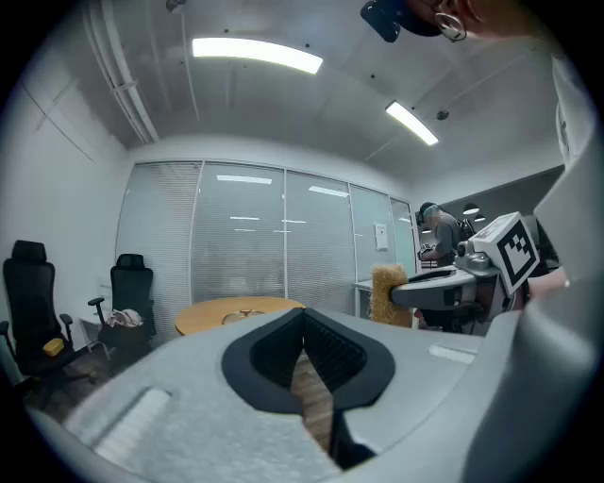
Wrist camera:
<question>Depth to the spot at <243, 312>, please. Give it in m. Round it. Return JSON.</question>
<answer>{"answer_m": 0.8}</answer>
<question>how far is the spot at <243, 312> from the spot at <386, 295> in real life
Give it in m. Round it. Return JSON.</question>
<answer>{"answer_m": 0.9}</answer>
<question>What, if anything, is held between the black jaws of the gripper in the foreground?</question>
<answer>Nothing</answer>
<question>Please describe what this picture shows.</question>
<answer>A wide-angle view from a gripper shows a room with glass partitions, black office chairs, a round wooden table, a second gripper device beside a fuzzy tan object, and a person standing in the background.</answer>
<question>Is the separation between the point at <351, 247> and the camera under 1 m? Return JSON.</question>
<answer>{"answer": false}</answer>
